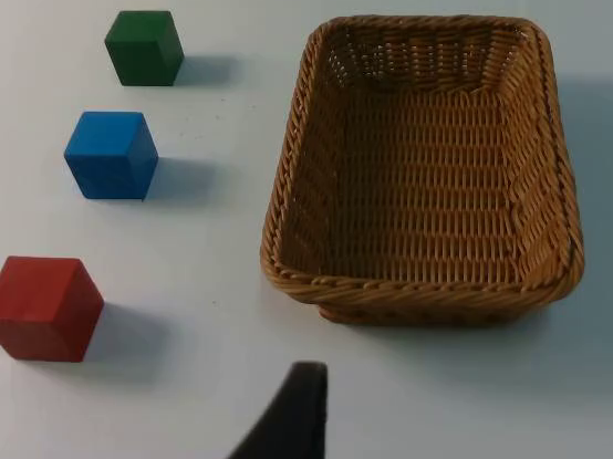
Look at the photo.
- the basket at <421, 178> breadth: 19.7 cm
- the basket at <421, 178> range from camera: 53.7 cm
